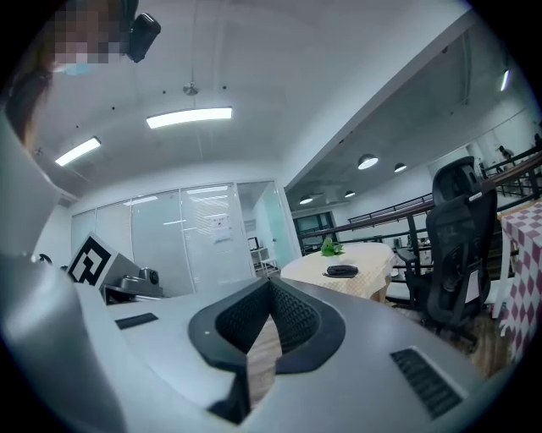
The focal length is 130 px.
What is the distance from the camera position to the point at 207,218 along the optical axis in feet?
7.02

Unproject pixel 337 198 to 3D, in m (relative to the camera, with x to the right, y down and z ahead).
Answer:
(2.853, -0.722, 5.047)

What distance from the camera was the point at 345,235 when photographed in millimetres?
6994

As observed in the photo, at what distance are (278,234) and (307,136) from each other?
7.122 ft

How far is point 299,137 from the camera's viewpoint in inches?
79.17

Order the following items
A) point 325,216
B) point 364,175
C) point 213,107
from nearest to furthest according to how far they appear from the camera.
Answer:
point 213,107, point 364,175, point 325,216

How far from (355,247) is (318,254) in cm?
43.6

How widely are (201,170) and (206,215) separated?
3.057ft

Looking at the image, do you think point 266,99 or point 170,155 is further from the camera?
point 170,155

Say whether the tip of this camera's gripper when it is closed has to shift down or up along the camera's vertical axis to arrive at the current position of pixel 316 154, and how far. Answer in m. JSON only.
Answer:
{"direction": "up", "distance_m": 0.975}

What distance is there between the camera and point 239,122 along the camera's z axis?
219.2 cm

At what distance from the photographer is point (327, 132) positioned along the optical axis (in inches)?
57.34

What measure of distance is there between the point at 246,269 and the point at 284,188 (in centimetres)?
189.7

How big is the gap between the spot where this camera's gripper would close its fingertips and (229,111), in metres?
2.00

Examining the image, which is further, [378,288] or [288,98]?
[288,98]

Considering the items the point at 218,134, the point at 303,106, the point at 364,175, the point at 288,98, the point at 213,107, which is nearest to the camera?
the point at 213,107

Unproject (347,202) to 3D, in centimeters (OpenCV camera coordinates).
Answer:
(415.5, -68.3, 624.6)

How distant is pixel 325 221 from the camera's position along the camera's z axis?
6.35 m

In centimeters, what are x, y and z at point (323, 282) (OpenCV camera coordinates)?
(30.6, 39.2, 66.3)

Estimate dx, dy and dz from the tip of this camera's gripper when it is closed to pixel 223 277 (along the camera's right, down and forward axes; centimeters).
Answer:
(-81.7, 103.6, 189.4)

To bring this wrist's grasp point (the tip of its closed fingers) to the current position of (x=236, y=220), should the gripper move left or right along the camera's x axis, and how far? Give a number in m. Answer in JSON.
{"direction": "left", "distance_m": 0.627}

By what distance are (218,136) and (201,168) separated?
0.87m

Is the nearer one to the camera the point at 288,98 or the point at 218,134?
the point at 288,98

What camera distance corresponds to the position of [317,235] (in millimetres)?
2214

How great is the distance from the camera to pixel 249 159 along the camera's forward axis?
8.750 ft

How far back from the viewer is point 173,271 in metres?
1.72

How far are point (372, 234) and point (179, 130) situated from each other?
841.1cm
